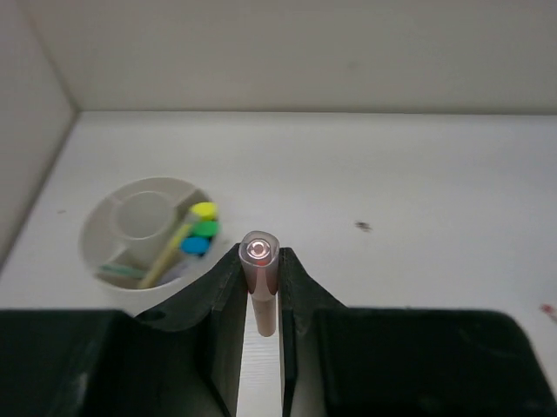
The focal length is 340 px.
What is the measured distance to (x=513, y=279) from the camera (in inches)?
17.00

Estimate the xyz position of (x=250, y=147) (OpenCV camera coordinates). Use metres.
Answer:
(-0.042, -0.112, 0.575)

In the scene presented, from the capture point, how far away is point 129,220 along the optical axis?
0.362m

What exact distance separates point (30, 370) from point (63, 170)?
1.985 feet

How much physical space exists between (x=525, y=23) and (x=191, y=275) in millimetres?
617

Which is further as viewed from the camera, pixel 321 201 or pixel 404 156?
pixel 404 156

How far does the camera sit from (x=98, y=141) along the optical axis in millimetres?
581

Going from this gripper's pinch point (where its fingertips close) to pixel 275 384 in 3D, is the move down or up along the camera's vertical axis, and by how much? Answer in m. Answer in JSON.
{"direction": "down", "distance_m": 0.164}

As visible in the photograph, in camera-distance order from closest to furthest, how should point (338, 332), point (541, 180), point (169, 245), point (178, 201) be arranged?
point (338, 332) → point (169, 245) → point (178, 201) → point (541, 180)

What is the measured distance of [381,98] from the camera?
2.052ft

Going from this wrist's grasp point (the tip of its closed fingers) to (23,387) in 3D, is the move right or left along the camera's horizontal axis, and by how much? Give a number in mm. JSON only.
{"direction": "left", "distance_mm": 17}

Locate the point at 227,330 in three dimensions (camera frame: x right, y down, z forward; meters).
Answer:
(-0.013, 0.031, 0.091)

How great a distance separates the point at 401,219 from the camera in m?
0.488

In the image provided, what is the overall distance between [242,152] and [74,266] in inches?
11.71

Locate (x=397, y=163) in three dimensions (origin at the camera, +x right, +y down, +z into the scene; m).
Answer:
(0.199, -0.082, 0.554)

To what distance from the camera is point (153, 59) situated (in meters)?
0.552

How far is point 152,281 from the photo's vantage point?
341 mm

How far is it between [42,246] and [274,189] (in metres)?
0.332

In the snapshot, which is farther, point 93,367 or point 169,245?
point 169,245

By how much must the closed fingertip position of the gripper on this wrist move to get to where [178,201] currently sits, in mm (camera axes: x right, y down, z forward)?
(-104, -32, 240)

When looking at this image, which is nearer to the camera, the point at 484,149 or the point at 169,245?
the point at 169,245

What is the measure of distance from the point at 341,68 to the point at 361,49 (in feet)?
0.143

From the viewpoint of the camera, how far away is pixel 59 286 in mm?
424

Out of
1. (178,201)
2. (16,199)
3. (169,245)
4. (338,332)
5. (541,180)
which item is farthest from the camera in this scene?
(541,180)

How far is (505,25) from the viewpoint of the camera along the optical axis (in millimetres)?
522

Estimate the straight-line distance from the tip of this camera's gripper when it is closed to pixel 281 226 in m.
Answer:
0.330

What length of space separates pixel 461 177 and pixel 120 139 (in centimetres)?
57.0
